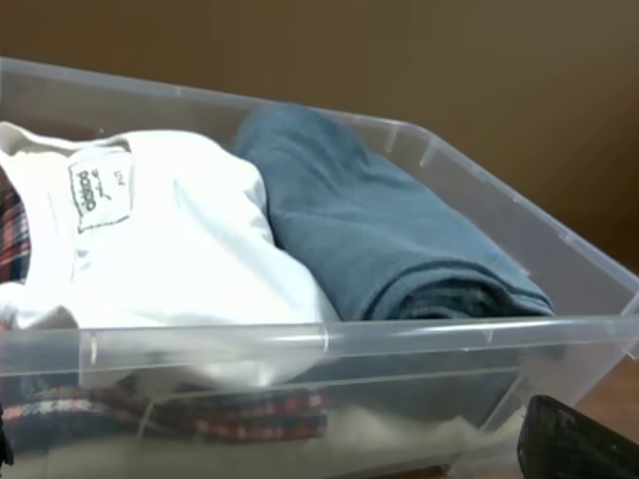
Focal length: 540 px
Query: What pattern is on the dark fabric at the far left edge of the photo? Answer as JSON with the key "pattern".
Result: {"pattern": "plaid"}
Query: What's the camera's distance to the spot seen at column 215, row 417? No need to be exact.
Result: 21 cm
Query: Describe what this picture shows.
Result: A clear plastic bin holds a white garment, a rolled blue-grey cloth and some plaid fabric, in front of a brown background.
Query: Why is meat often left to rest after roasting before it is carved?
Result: Resting helps the meat hold on to its juices when it is cut.
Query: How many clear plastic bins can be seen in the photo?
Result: Just one
